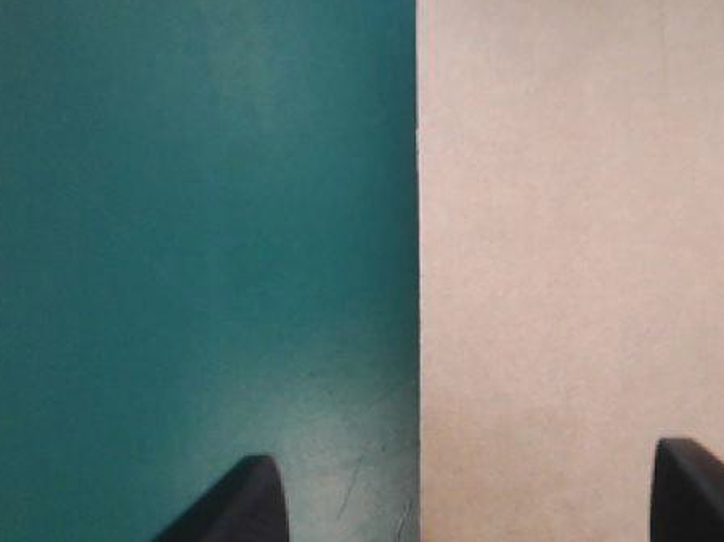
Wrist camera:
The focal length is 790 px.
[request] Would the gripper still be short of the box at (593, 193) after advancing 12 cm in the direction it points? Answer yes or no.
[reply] yes
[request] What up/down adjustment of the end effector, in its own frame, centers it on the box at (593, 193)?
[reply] up: 1.1 cm
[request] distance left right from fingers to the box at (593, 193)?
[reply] right: 4.5 cm
